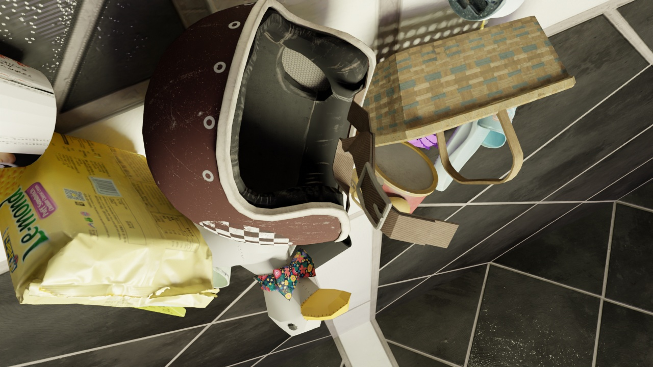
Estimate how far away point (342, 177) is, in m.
0.698
